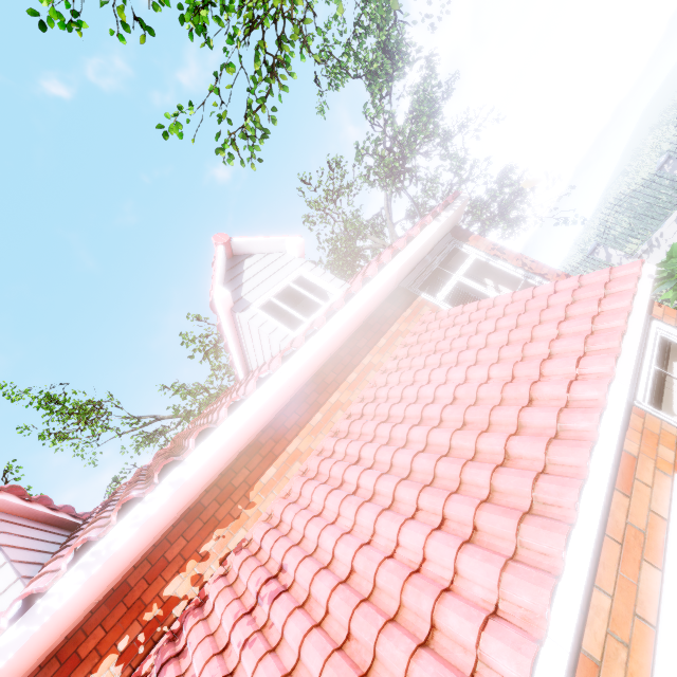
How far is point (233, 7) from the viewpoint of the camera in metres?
4.97

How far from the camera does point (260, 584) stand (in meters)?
3.19

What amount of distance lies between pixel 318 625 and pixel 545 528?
1814 millimetres

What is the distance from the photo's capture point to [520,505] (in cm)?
240

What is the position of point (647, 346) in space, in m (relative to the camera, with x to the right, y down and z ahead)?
(3.15, 0.08, 3.45)

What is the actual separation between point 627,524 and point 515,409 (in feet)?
3.43

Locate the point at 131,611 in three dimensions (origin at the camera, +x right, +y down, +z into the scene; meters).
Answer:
(-2.17, 2.87, 3.55)

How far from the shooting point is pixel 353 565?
9.19 feet

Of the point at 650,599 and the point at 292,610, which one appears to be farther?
the point at 292,610

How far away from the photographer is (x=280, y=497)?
14.0ft

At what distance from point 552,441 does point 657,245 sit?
13925 mm

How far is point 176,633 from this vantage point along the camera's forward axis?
3.43 m

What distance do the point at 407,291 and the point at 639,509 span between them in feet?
15.9

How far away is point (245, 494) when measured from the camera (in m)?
4.30

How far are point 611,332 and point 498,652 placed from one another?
2770 millimetres

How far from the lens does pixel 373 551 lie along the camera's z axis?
9.08ft

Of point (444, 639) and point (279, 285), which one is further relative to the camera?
point (279, 285)

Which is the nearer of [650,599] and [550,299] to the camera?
[650,599]

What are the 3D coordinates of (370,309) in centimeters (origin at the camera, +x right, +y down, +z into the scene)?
(58, -53, 611)

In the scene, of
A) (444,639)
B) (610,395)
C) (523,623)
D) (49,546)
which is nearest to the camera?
(523,623)

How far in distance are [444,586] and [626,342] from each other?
2651 millimetres

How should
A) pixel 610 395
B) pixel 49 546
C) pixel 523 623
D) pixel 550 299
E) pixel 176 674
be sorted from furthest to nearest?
1. pixel 49 546
2. pixel 550 299
3. pixel 176 674
4. pixel 610 395
5. pixel 523 623

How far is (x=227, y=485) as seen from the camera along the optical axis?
4355 mm
